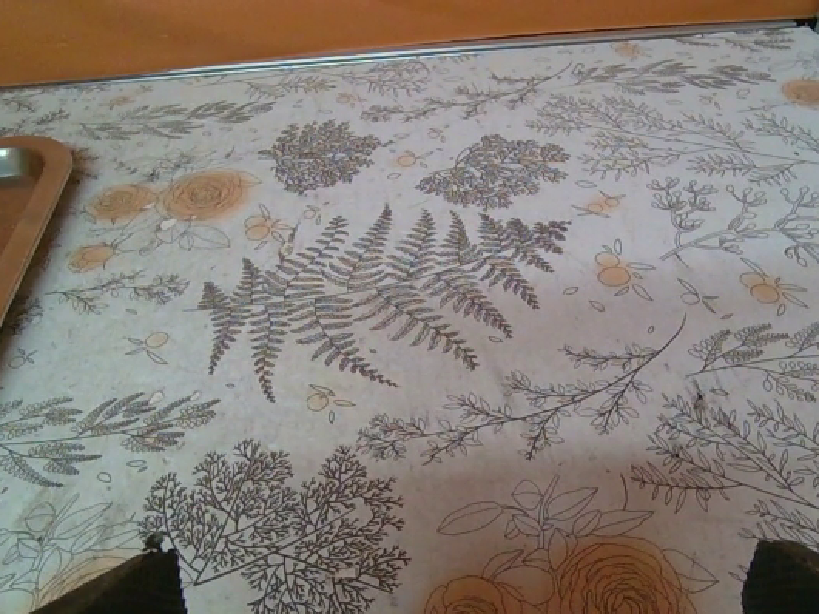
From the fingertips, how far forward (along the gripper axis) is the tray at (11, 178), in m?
0.235
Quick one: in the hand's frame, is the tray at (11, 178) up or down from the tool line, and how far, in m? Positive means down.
-0.026
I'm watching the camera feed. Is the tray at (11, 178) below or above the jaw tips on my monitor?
above
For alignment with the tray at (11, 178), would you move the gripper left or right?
left
